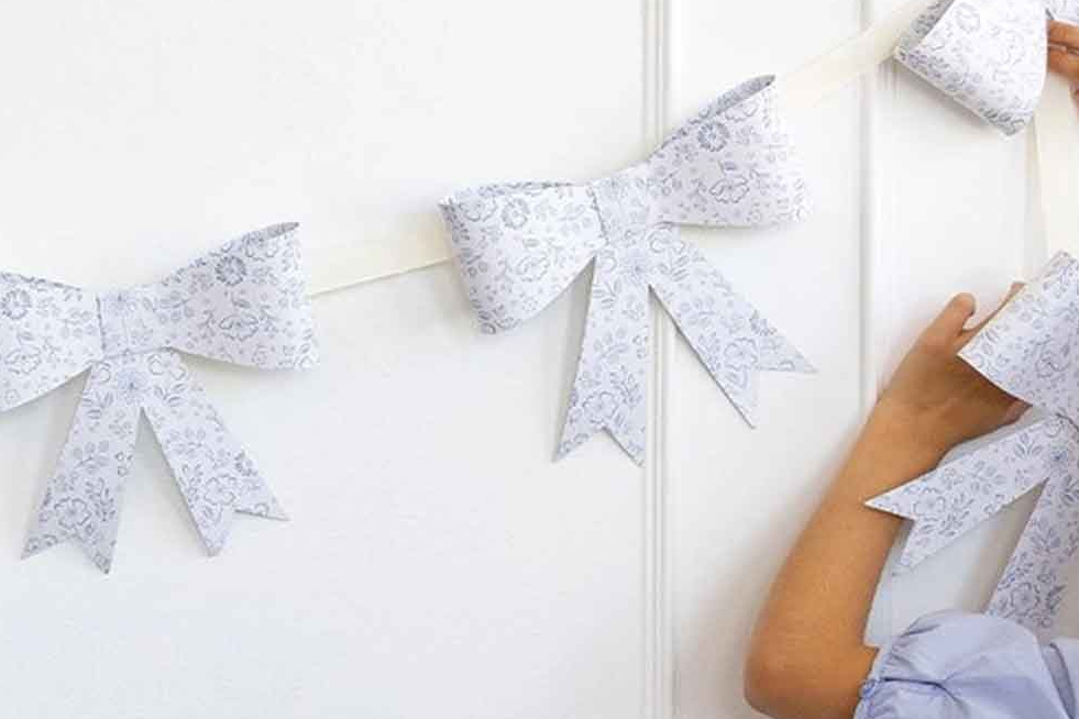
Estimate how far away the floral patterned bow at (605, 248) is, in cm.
122.1
